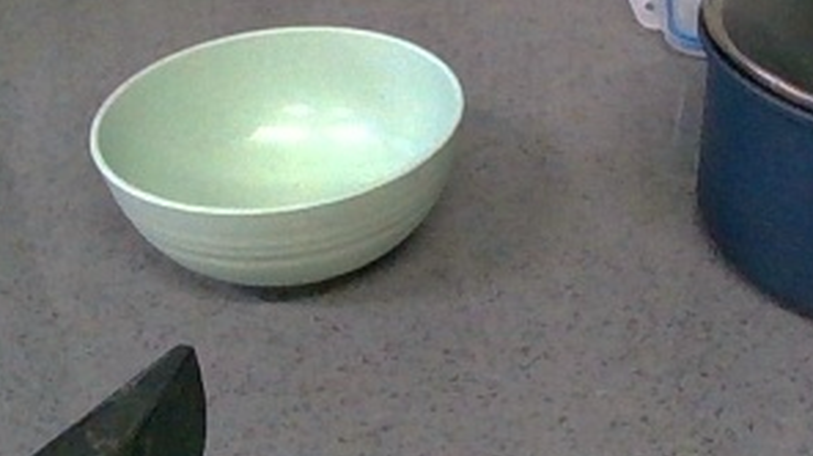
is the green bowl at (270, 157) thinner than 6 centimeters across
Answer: no
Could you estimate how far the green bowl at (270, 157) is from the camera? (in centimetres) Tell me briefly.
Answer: 45.8 centimeters from the camera.
